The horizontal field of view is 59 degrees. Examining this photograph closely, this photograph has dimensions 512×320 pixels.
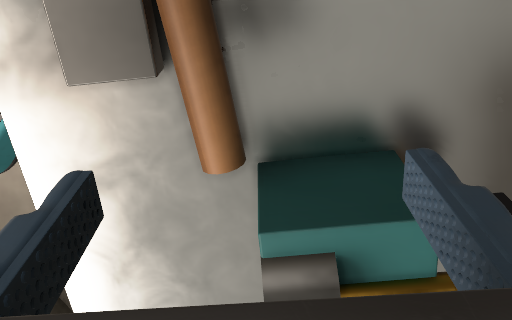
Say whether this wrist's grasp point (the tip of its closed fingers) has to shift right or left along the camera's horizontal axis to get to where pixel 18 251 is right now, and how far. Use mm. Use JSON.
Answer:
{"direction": "left", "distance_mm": 60}

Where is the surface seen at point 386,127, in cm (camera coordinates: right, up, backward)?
(11.1, 2.8, -38.0)

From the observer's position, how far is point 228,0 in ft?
1.105

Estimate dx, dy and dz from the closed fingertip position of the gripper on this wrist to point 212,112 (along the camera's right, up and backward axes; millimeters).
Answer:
(-30, 44, -172)

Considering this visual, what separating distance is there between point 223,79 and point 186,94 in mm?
30

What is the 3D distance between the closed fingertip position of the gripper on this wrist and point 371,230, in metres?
0.156

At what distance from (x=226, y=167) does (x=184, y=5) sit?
0.409ft

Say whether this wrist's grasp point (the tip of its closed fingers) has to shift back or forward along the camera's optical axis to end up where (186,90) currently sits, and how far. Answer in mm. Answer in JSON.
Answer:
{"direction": "forward", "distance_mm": 168}

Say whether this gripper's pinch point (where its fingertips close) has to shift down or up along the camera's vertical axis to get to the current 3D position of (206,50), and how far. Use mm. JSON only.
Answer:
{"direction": "up", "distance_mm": 87}

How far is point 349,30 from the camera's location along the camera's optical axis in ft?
1.136

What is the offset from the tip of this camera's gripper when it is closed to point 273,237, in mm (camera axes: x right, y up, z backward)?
(14, -42, -132)

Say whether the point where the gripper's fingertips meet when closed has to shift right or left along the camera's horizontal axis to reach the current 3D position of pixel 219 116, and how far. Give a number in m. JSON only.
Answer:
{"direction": "left", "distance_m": 0.025}

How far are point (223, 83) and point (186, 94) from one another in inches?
1.13

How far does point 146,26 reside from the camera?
318 millimetres

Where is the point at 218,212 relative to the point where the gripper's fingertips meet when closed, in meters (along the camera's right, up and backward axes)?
(-0.033, -0.040, -0.253)

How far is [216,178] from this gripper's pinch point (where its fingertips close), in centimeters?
24.0

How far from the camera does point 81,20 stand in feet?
1.037

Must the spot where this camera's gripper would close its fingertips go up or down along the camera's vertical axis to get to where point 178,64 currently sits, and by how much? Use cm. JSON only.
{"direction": "up", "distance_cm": 7.8}

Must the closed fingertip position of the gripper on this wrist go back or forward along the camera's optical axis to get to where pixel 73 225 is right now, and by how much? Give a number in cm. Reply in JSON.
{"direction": "back", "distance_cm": 2.2}

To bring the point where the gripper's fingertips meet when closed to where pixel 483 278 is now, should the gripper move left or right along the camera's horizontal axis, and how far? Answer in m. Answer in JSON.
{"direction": "right", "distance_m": 0.056}
